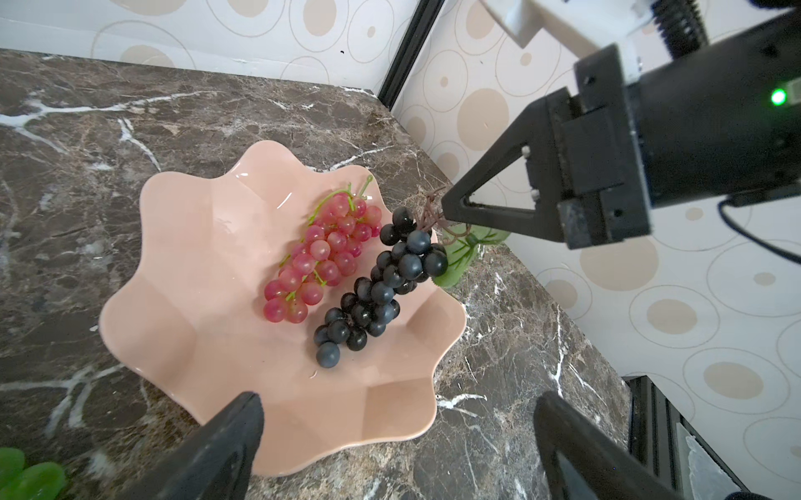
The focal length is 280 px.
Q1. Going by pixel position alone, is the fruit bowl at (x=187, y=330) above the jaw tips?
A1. Yes.

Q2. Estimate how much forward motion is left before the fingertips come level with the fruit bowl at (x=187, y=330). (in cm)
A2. Close to 7.7 cm.

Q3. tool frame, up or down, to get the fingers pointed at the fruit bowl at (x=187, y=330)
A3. It's down.

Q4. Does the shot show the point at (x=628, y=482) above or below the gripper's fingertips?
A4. In the shot, the point at (x=628, y=482) is below the gripper's fingertips.

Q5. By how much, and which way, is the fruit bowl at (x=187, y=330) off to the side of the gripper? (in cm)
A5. Best guess: 13.1 cm to the left.

